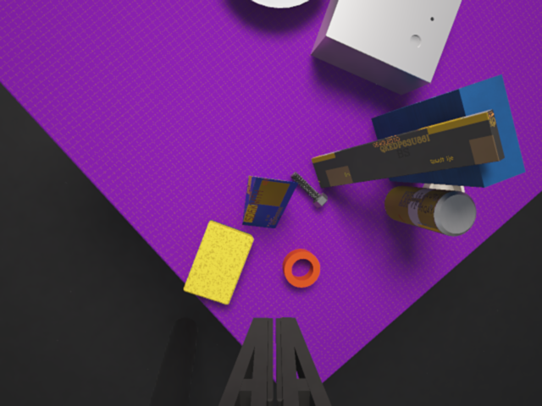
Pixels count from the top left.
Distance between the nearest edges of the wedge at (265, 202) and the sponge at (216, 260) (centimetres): 0.8 centimeters
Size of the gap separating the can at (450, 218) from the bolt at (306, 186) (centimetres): 8.9 centimeters
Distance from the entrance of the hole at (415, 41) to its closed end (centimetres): 0.4 centimeters
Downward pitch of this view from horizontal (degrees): 80°
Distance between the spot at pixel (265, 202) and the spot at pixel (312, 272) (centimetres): 13.6 centimeters
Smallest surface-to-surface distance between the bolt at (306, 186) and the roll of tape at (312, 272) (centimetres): 6.4 centimeters
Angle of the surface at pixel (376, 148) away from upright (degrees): 26°
